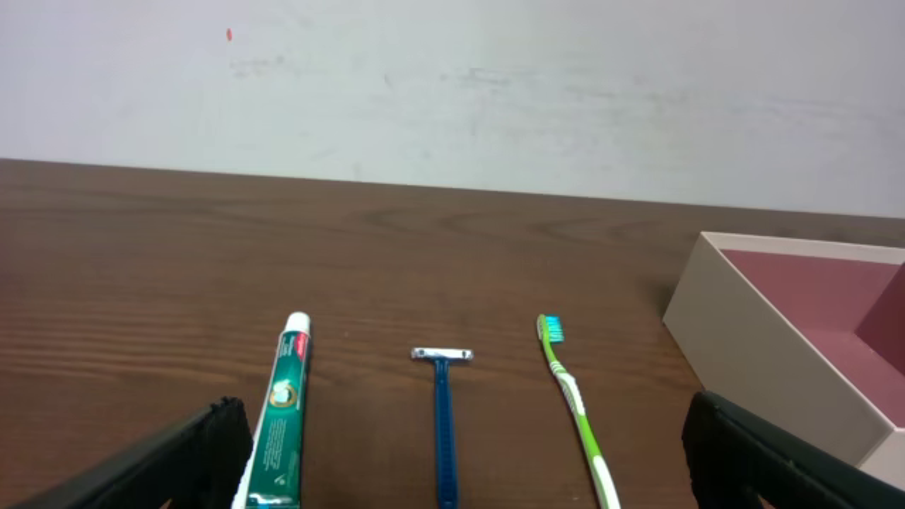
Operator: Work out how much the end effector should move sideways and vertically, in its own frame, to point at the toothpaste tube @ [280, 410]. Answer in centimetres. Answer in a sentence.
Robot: It's 10.5 cm left and 13.1 cm down.
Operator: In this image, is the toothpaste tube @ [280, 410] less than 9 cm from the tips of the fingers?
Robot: no
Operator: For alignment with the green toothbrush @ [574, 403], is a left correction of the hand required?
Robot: no
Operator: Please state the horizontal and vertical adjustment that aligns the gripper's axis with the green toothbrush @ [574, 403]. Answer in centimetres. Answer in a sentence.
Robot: You'd move 8.0 cm right and 15.5 cm down.
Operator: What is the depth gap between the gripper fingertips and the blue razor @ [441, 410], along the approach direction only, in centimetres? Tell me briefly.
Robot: The blue razor @ [441, 410]: 15.4 cm.
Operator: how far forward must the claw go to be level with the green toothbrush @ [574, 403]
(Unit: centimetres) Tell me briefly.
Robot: 16.4 cm in the pointing direction.
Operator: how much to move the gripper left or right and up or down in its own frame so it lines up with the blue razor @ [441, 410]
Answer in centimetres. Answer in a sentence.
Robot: It's 0.9 cm left and 15.1 cm down.
